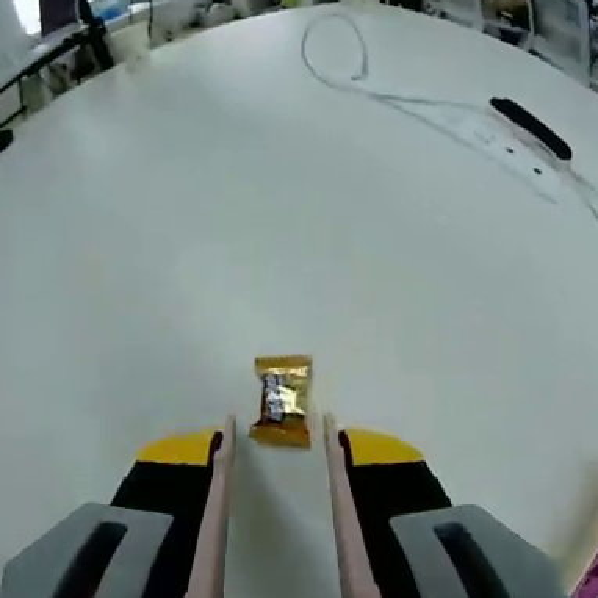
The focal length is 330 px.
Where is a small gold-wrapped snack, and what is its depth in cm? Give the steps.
Location: (280, 426)
Edges: (262, 400), (308, 401)
Apparent size = √((308 - 262)² + (401 - 400)²) = 46 px
Physical size ≈ 2.1 cm
Distance = focal length · physical size / apparent size = 330 · 2.1 / 46 = 15.1 cm
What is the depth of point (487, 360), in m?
0.15
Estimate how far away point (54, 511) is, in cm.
11.9
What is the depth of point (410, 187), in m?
0.22
